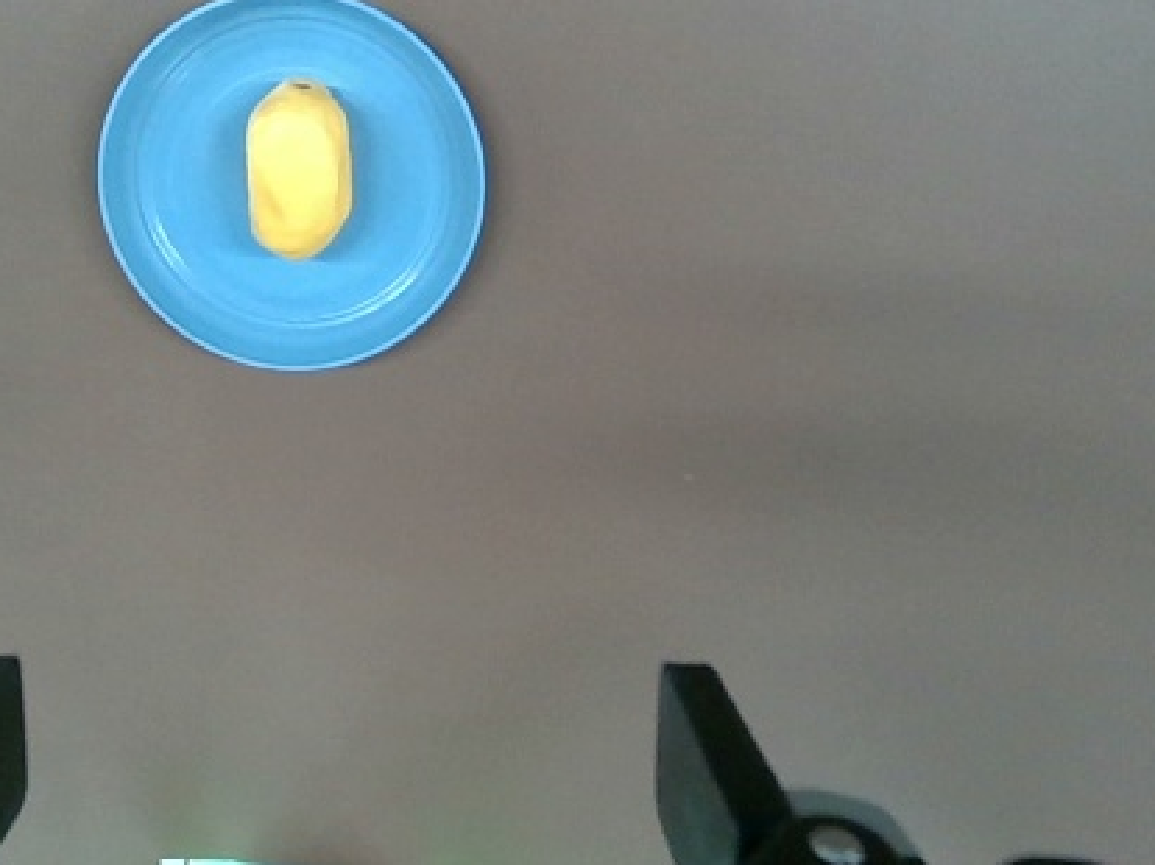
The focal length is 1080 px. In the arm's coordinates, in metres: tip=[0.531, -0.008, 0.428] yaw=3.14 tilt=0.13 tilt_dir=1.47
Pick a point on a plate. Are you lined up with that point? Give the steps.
Plate: pixel (403, 219)
Going straight down, the gripper lands at: (404, 214)
Error right in the picture ≈ -0.001 m
Error up in the picture ≈ -0.002 m
Picture right, in the arm's axes = (cos(yaw), sin(yaw)) = (cos(3.14), sin(3.14)) = (-1.000, 0.002)
Picture up, in the arm's axes = (-sin(yaw), cos(yaw)) = (-0.002, -1.000)
Move = error right × picture right + error up × picture up = -0.001 × (-1.000, 0.002) + (-0.002) × (-0.002, -1.000) = (0.001, 0.002) m
Goal = tip + move = (0.531, -0.008) + (0.001, 0.002) = (0.532, -0.006) m
Distance to move = √(0.001² + 0.002²) = 0.002 m
Lined up (within 0.02 m)? 0.002 < 0.02, so yes
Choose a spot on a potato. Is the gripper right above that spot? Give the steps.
Potato: pixel (302, 168)
Going straight down, the gripper lands at: (404, 214)
Error right in the picture ≈ -0.047 m
Error up in the picture ≈ 0.031 m
Picture right, in the arm's axes = (cos(yaw), sin(yaw)) = (cos(3.14), sin(3.14)) = (-1.000, 0.002)
Picture up, in the arm's axes = (-sin(yaw), cos(yaw)) = (-0.002, -1.000)
Move = error right × picture right + error up × picture up = -0.047 × (-1.000, 0.002) + 0.031 × (-0.002, -1.000) = (0.047, -0.031) m
Goal = tip + move = (0.531, -0.008) + (0.047, -0.031) = (0.578, -0.039) m
Distance to move = √(0.047² + (-0.031)²) = 0.056 m
Lined up (within 0.02 m)? 0.056 ≥ 0.02, so no
